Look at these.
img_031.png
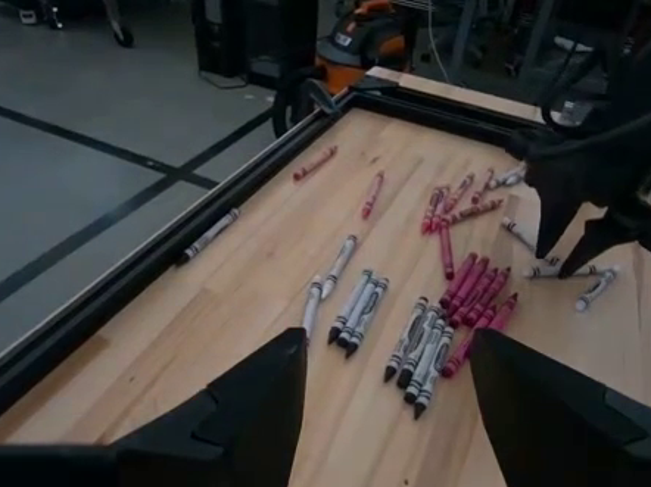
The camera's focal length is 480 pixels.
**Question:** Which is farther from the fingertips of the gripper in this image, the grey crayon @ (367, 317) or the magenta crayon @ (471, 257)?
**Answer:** magenta crayon

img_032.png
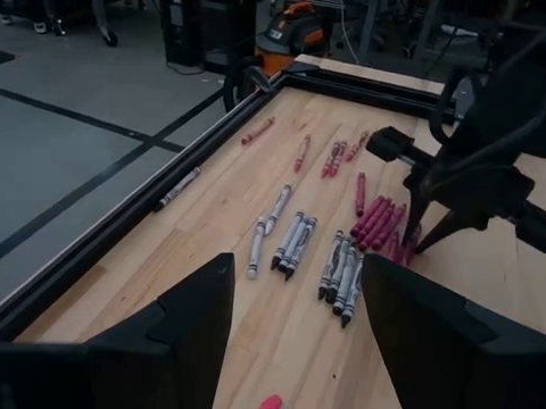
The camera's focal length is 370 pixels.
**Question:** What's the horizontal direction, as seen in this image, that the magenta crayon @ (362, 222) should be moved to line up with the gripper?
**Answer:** left

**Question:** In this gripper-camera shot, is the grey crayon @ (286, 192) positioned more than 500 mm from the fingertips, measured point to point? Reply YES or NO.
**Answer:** NO

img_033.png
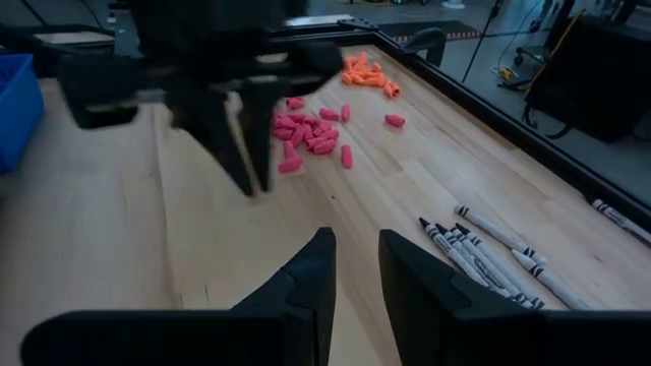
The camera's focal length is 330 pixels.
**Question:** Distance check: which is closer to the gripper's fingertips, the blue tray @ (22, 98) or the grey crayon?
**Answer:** grey crayon

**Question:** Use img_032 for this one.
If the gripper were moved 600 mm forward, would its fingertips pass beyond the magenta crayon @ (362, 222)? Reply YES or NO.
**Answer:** YES

